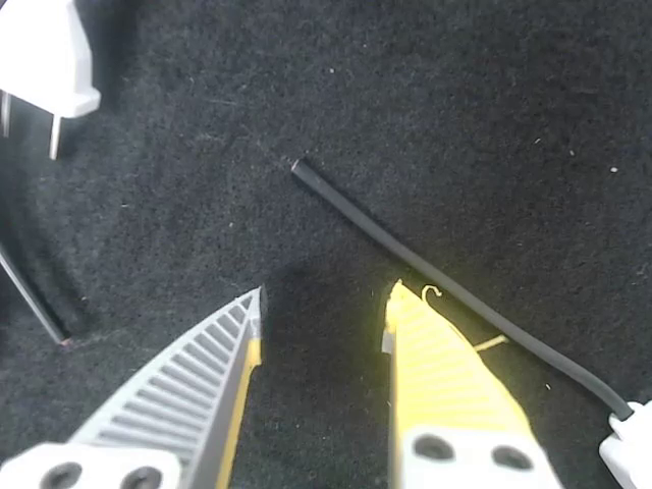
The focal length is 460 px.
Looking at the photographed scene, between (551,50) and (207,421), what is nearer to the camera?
(207,421)

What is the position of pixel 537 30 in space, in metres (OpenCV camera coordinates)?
(0.062, -0.057, 0.128)

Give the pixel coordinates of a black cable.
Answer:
(438, 278)

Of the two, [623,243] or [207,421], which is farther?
[623,243]

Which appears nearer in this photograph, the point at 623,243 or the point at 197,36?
the point at 197,36

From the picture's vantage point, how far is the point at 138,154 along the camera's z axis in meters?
0.12

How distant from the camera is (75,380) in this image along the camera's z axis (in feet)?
0.43

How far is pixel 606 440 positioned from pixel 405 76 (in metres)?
0.13

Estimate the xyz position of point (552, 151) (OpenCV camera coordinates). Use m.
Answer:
(0.069, -0.025, 0.134)

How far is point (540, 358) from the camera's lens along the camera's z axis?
14.4cm

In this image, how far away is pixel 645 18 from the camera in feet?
0.43

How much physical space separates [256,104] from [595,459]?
0.510 feet

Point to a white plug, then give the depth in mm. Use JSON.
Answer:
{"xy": [48, 61], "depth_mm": 102}

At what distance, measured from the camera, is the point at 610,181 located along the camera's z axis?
137 mm

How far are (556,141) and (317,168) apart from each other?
0.229 feet

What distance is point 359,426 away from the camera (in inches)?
5.61

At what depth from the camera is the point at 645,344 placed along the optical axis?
14.7 cm

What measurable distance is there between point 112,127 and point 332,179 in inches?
2.34

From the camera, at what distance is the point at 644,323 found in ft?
0.48
